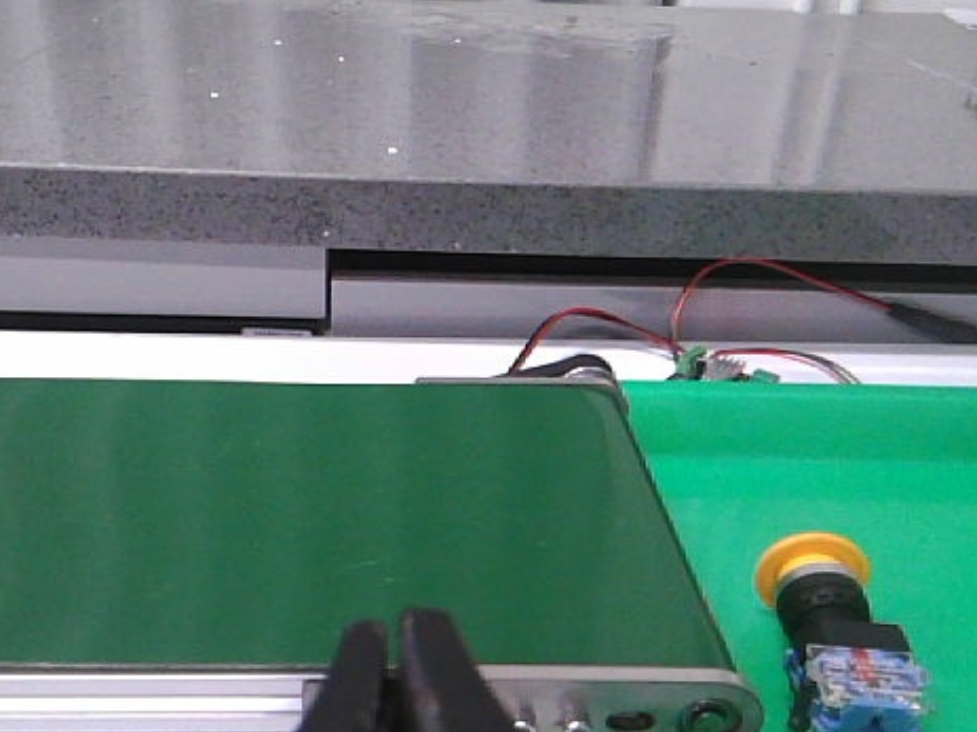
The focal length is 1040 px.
**Question:** If the hand sits mid-frame, which side of it, left or right, has more room to spare because of the green tray at pixel (x=963, y=482)?
(a) right
(b) left
**Answer:** (b) left

**Question:** Placing a thin print of this photo face up on a lightbox and looking down, which side would the button at pixel (x=838, y=648) appear on: right or left?
(a) right
(b) left
**Answer:** (a) right

